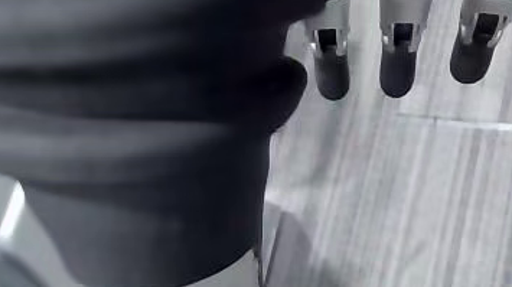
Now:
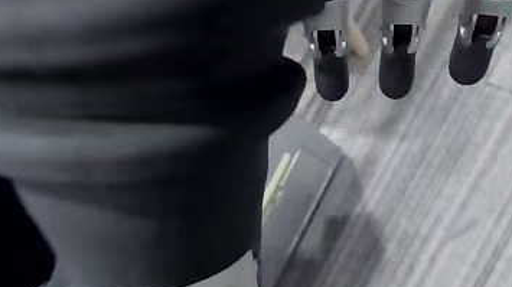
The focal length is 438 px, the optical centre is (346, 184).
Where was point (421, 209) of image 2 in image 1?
[370, 245]
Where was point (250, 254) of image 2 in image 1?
on the gripper
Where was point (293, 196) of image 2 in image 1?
hidden
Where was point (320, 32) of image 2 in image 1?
on the gripper
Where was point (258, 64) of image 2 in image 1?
on the gripper
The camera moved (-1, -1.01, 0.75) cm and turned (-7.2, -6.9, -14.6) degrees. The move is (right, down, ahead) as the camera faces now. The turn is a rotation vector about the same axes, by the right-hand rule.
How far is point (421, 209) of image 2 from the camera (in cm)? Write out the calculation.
In image 1: (370, 245)
Lens distortion: small
Without the rotation = (370, 245) rotated by (7.2, 6.9, 14.6) degrees = (413, 201)
Shift in x = 413 - 421 = -8 px, too small to triangulate
Estimated depth ≈ 61.3 cm
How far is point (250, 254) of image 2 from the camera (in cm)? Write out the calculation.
In image 1: it moves with the camera, so can't triangulate
Estimated depth ≈ 6.3 cm
